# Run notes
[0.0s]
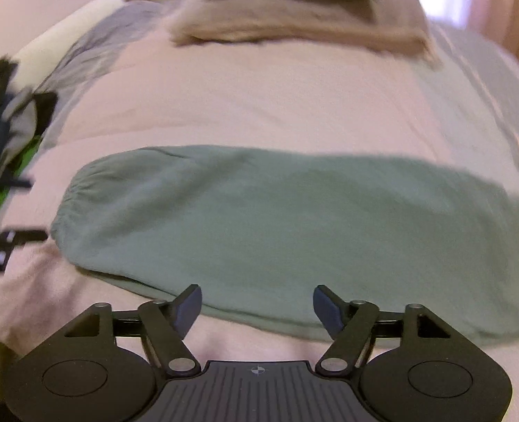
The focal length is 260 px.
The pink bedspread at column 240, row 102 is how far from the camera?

39.0 centimetres.

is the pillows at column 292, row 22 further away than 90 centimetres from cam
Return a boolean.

False

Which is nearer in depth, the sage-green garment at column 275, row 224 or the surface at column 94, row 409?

The surface at column 94, row 409.

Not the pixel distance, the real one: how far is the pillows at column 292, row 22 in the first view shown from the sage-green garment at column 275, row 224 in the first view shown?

53.9 centimetres.

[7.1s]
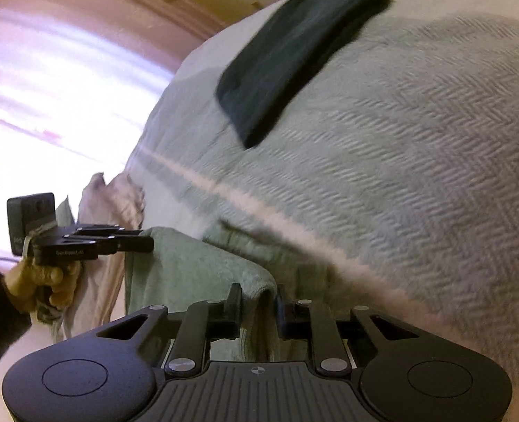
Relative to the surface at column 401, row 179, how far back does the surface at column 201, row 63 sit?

63.6 centimetres.

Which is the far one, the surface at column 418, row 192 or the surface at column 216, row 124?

The surface at column 216, row 124.

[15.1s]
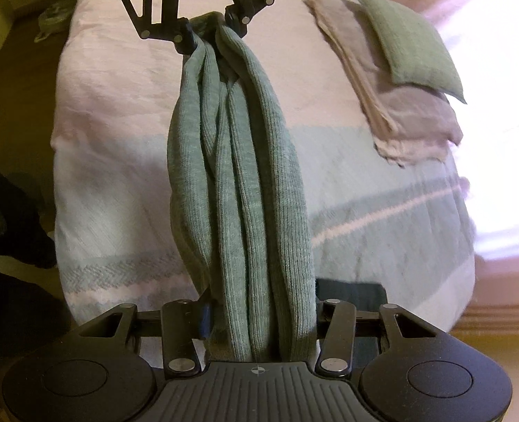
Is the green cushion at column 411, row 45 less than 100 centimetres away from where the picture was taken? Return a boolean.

True

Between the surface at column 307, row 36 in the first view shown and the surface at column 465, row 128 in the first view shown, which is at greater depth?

The surface at column 307, row 36 in the first view shown.

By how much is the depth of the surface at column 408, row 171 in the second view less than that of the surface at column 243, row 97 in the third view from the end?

20.1 centimetres.

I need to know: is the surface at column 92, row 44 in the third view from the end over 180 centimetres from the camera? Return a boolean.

False

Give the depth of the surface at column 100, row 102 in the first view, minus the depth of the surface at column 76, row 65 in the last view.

9.0 centimetres.

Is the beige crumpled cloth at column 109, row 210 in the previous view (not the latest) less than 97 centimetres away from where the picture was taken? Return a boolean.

True

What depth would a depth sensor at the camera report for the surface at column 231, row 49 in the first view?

50.2 centimetres.

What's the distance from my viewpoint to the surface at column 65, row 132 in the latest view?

34.2 centimetres.

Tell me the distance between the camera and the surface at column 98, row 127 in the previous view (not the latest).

133.3 centimetres.

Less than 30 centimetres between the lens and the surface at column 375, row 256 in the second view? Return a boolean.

True

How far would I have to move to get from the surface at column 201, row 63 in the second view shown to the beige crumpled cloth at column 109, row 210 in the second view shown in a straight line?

61.6 centimetres.

